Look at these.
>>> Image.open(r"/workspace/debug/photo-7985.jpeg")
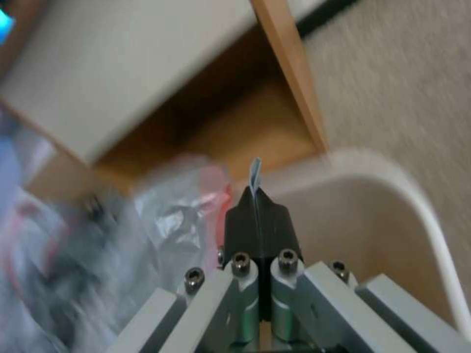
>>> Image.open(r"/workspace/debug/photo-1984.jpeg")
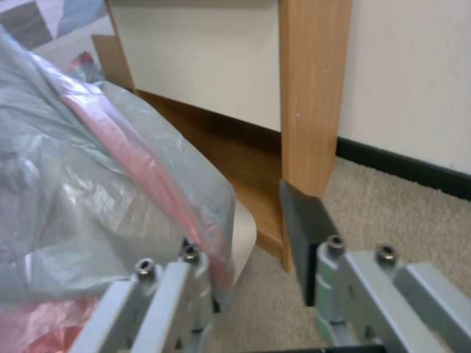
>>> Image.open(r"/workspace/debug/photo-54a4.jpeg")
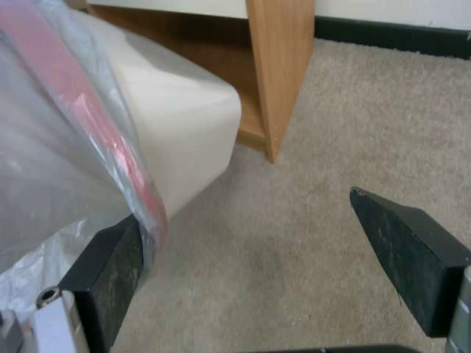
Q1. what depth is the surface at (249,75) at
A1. 0.620m.

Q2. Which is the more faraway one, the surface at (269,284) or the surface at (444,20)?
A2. The surface at (444,20).

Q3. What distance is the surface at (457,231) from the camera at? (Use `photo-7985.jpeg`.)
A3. 0.334m.

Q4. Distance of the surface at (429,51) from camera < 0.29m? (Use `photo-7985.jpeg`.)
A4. Nope.

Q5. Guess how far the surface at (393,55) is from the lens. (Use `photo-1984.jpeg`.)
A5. 0.559m.

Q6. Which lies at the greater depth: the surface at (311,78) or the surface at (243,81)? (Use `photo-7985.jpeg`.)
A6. The surface at (243,81).

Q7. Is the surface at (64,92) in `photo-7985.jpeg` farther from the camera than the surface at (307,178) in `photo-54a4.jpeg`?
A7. Nope.

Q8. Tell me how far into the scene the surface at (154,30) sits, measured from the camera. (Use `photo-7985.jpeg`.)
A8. 0.294m.

